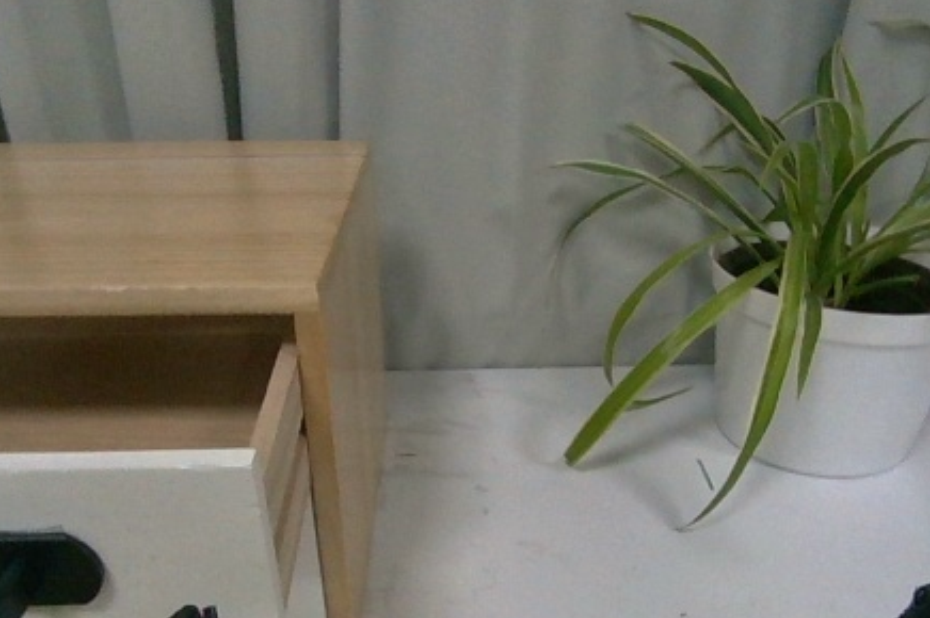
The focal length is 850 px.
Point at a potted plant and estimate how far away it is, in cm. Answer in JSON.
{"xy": [830, 286], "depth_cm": 54.2}
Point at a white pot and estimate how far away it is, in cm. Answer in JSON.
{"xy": [877, 369], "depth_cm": 51.6}
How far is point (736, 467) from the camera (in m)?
0.499
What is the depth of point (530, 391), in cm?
68.2
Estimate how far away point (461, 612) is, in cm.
46.7
